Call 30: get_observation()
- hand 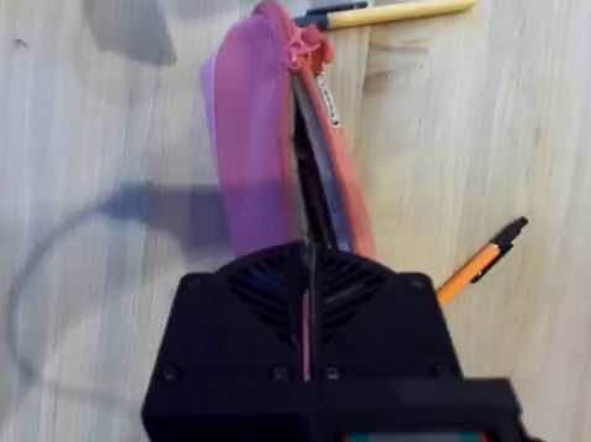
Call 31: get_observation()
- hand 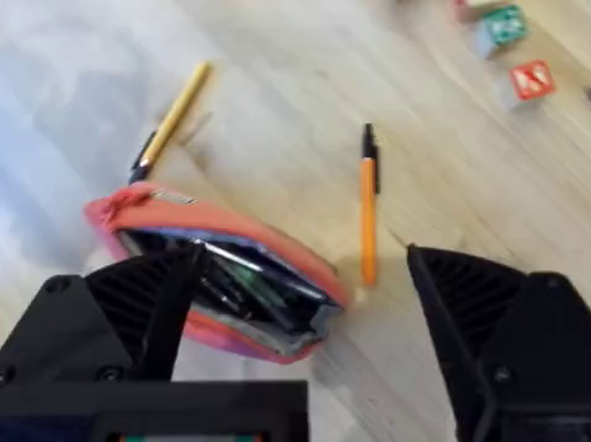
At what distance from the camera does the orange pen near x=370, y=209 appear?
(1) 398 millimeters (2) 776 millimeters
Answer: (1)
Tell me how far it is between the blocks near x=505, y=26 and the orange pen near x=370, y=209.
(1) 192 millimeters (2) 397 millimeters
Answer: (1)
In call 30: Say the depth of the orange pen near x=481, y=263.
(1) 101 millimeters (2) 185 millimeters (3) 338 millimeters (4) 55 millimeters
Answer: (3)
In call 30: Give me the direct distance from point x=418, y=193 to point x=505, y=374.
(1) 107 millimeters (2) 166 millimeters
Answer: (2)
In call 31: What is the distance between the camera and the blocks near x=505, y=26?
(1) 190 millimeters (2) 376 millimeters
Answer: (2)
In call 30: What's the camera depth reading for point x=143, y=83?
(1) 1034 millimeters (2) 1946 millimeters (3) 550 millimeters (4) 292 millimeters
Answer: (4)
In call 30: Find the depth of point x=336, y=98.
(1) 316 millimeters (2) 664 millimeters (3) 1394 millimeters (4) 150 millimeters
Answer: (1)
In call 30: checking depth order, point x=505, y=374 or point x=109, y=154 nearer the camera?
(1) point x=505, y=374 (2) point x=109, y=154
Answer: (2)
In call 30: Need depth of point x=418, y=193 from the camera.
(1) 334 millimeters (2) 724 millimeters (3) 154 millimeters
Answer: (1)
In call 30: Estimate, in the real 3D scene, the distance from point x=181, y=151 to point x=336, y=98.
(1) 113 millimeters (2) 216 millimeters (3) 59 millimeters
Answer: (1)
